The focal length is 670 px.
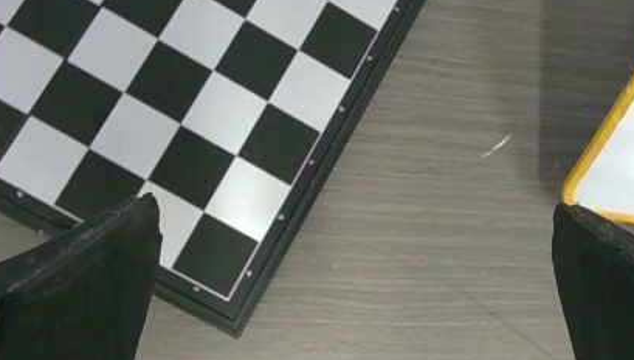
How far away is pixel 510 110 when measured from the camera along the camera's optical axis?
16.71 inches

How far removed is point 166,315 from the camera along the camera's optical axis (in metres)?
0.392

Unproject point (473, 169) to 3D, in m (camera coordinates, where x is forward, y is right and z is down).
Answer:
(0.419, 0.099, -0.007)

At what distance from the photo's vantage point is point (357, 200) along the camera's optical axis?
1.342 ft

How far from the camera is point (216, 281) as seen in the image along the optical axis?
37.7cm

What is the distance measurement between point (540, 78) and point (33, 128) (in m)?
0.307

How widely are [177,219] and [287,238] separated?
0.061m

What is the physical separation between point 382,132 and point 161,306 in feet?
0.538

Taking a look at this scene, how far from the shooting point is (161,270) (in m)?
0.374

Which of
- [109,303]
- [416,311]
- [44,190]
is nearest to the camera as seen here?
[109,303]

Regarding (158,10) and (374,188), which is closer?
(158,10)

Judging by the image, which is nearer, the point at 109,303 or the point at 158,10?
the point at 109,303

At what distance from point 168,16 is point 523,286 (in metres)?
0.269

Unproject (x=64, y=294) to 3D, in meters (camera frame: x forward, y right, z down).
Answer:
(0.106, -0.038, 0.017)

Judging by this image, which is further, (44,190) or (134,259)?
(44,190)

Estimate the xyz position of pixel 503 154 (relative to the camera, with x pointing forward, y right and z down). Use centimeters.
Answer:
(42.2, 11.9, -1.6)

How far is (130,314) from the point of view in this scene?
0.442ft

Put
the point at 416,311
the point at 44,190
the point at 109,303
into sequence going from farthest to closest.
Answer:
the point at 416,311, the point at 44,190, the point at 109,303

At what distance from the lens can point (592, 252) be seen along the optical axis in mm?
120

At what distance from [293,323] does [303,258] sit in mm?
38

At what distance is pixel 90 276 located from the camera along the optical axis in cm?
11.5

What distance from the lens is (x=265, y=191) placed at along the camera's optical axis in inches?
15.07
